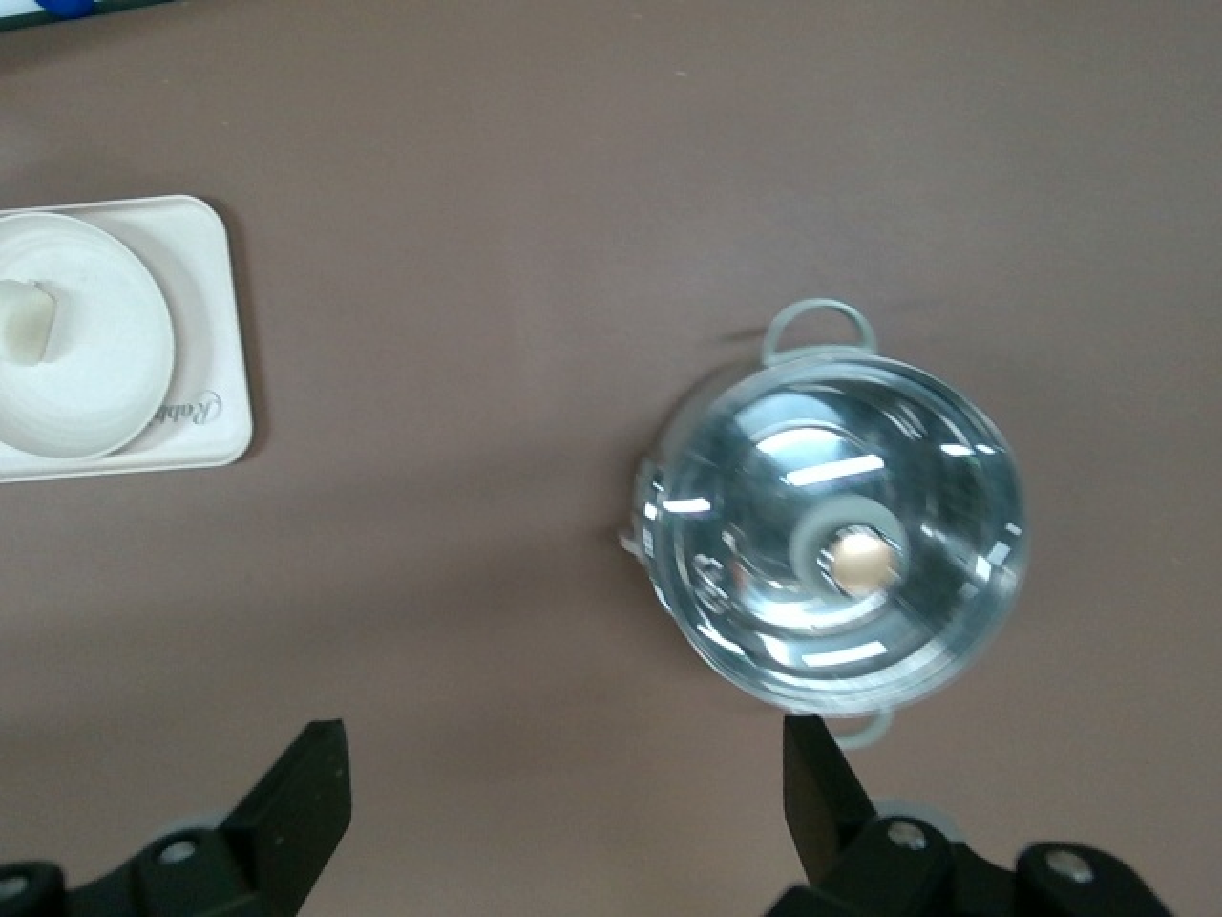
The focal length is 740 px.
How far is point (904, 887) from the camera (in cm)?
9.3
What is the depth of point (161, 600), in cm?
65.0
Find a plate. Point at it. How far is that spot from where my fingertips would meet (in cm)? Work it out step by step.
Where the fingertips would meet: at (567, 730), depth ~ 16.4 cm
Plate: at (79, 405), depth ~ 62.3 cm
Ahead = object depth - fingertip depth = 62.3 - 16.4 = 45.9 cm
Right of the fingertips ~ -44.6 cm
Down from the fingertips ~ -10.7 cm
Total distance = sqrt(ahead**2 + right**2 + down**2) = sqrt(45.9**2 + (-44.6)**2 + (-10.7)**2) = 64.9 cm
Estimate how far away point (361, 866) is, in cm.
67.6
